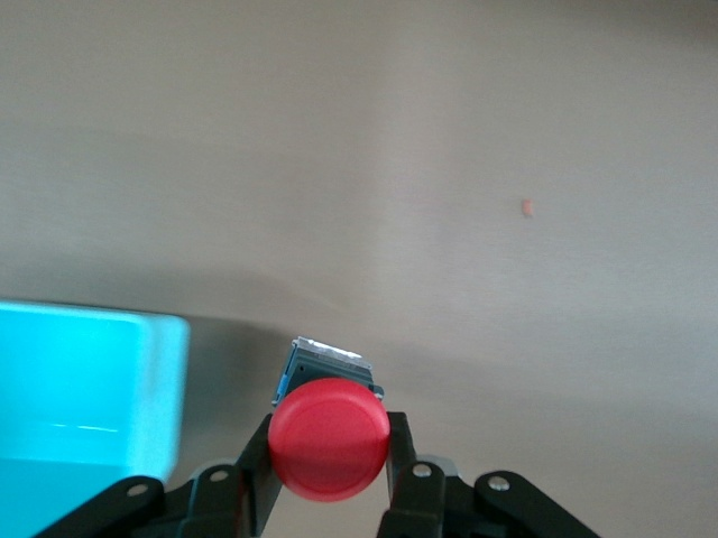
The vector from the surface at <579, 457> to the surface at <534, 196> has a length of 6.7 in.
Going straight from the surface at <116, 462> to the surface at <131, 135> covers 7.7 in.
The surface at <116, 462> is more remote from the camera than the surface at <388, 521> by 6.6 in.
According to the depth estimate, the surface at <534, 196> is 10.9 in from the camera.
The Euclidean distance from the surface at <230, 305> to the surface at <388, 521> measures 7.7 in.
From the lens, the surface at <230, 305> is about 10.4 in away.
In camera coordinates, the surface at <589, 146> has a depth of 11.0 in.
